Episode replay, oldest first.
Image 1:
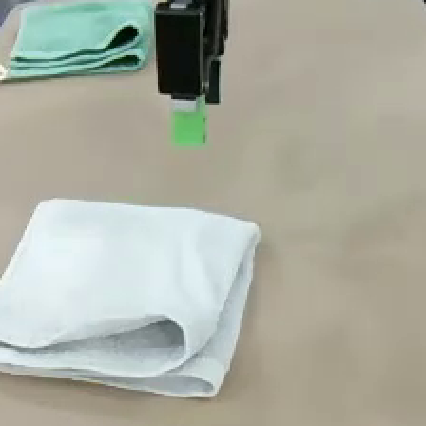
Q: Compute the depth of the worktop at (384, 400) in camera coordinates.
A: It's roughly 43.9 centimeters from the lens.
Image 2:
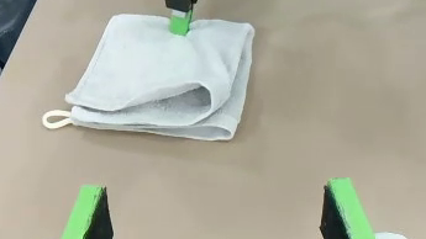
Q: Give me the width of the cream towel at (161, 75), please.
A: I'd put it at 19.2 centimeters.
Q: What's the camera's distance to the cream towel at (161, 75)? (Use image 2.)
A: Approximately 51.2 centimeters.
